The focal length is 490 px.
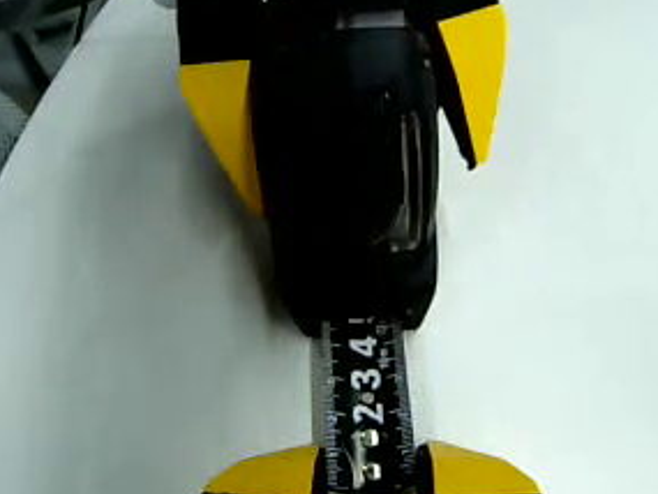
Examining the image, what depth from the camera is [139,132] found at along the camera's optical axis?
0.225 meters

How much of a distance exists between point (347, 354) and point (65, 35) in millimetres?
1505

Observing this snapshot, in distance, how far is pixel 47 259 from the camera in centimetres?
18.2

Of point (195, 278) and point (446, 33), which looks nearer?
point (446, 33)

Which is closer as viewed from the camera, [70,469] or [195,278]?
[70,469]

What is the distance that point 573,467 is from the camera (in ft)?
0.396

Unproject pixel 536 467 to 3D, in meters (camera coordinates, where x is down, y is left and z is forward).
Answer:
(0.066, -0.058, 0.123)

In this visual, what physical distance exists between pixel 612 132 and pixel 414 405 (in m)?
0.151

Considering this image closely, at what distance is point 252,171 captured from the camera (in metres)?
0.142

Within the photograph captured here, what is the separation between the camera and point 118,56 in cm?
27.3

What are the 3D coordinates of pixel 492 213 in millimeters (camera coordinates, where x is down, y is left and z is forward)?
(-12, -60, 172)

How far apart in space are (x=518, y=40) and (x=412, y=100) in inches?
6.41

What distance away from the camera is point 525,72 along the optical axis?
216 millimetres

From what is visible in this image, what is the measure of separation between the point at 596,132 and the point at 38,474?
0.849 feet

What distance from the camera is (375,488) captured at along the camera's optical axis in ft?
0.375

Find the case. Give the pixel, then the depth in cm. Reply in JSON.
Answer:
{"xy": [352, 171], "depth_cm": 11.7}

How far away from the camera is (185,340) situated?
0.156 m

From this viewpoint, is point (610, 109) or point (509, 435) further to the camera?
point (610, 109)
